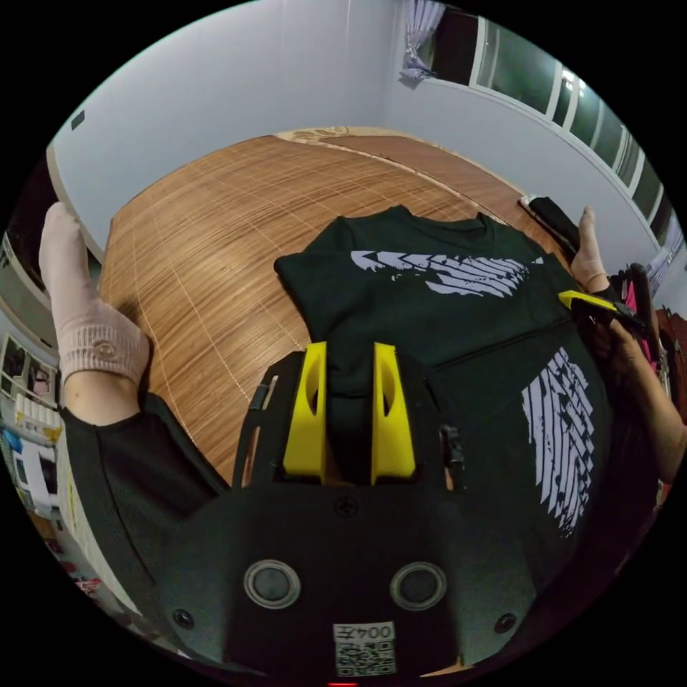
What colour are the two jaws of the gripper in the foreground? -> Bright yellow.
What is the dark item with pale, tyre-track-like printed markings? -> It is a garment, apparently a long-sleeved top.
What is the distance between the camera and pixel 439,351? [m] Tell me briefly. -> I'd estimate 0.215m.
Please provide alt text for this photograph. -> A fisheye view past a gripper shows a person seated on a bed-like surface with a dark printed garment spread out in front.
